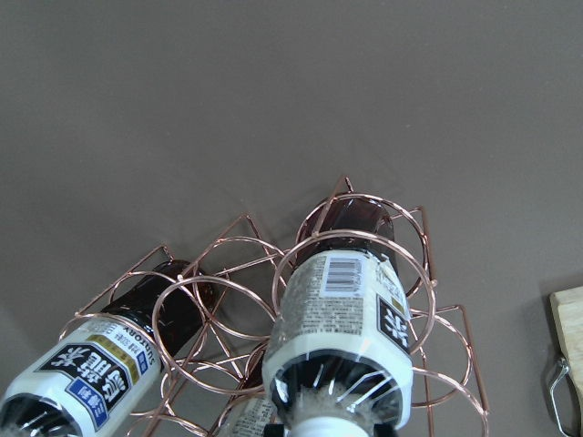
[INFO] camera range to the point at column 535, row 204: 31.1 centimeters
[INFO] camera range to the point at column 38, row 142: 35.4 centimeters
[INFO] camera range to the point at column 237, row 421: 24.8 centimeters
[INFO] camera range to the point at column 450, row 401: 39.2 centimeters
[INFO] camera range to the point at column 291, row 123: 31.6 centimeters
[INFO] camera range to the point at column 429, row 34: 27.9 centimeters
